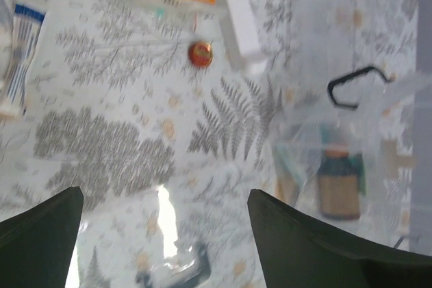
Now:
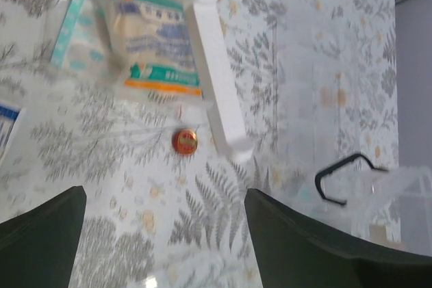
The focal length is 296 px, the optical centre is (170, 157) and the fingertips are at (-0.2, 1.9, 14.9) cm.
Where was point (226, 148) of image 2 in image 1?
[241, 61]
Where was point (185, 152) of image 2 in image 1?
[200, 64]
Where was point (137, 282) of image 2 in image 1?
[160, 184]
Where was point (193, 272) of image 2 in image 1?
[211, 180]
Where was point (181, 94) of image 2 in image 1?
[196, 0]
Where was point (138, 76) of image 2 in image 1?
out of view
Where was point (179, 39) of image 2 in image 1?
out of view
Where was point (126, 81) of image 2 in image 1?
out of view
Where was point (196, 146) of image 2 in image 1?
[211, 59]
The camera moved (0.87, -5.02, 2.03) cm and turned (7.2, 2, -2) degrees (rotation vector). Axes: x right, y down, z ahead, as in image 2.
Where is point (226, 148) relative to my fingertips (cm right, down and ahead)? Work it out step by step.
In image 1: (241, 61)
Lens distortion: small
With the camera's turn undone = (241, 61) rotated by (-7.2, -2, 2) degrees = (231, 103)
Parallax in y = 103 - 148 = -45 px
Pixels from centre = 103 - 157 = -54 px
Depth = (focal length · move down - pixels from centre · move ahead) / parallax = (296 · (-5.02) - (-54) · 2.03) / (-45) = (-1485.92 - (-109.62)) / (-45) = -1376.3 / (-45) = 30.6 cm
Right of the camera = (x - centre x) · depth / focal length = (226 - 170) · 30.6 / 296 = 5.8 cm
Down from the camera = (y - centre y) · depth / focal length = (148 - 157) · 30.6 / 296 = -0.9 cm
Offset = (right, down, depth) - fingertips = (5.8, -0.9, 30.6) - (-0.2, 1.9, 14.9) = (6.0, -2.8, 15.7) cm
Between the fingers? no
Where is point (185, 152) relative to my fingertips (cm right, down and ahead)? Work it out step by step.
In image 1: (200, 64)
Lens distortion: small
With the camera's turn undone = (200, 64) rotated by (-7.2, -2, 2) degrees = (191, 105)
Parallax in y = 105 - 152 = -47 px
Pixels from centre = 105 - 157 = -52 px
Depth = (focal length · move down - pixels from centre · move ahead) / parallax = (296 · (-5.02) - (-52) · 2.03) / (-47) = (-1485.92 - (-105.56)) / (-47) = -1380.36 / (-47) = 29.4 cm
Right of the camera = (x - centre x) · depth / focal length = (185 - 170) · 29.4 / 296 = 1.5 cm
Down from the camera = (y - centre y) · depth / focal length = (152 - 157) · 29.4 / 296 = -0.5 cm
Offset = (right, down, depth) - fingertips = (1.5, -0.5, 29.4) - (-0.2, 1.9, 14.9) = (1.7, -2.4, 14.5) cm
Between the fingers? no
